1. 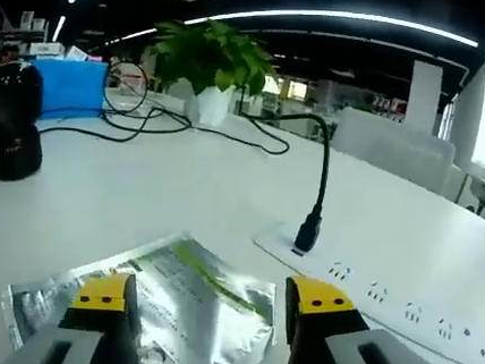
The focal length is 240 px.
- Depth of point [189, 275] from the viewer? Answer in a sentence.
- In this image, the depth of point [189, 275] is roughly 15.4 cm.
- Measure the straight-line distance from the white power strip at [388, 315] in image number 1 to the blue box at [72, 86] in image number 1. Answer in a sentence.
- The white power strip at [388, 315] in image number 1 and the blue box at [72, 86] in image number 1 are 68.3 cm apart.
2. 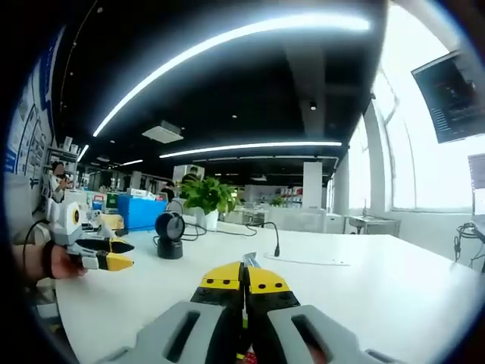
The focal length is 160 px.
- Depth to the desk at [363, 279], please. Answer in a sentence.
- Measured from the camera, the desk at [363, 279] is 28.4 cm away.
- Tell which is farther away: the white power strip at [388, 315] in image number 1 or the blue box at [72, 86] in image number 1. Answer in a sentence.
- Measured from the camera, the farther of the white power strip at [388, 315] in image number 1 and the blue box at [72, 86] in image number 1 is the blue box.
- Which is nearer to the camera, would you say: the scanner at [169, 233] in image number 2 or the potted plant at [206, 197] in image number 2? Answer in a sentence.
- Checking the scanner at [169, 233] in image number 2 against the potted plant at [206, 197] in image number 2, the one with less depth is the scanner.
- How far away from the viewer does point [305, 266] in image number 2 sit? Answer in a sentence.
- The depth at point [305, 266] in image number 2 is 42.5 cm.
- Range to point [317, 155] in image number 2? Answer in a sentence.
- The distance from the camera to point [317, 155] in image number 2 is 484.6 cm.
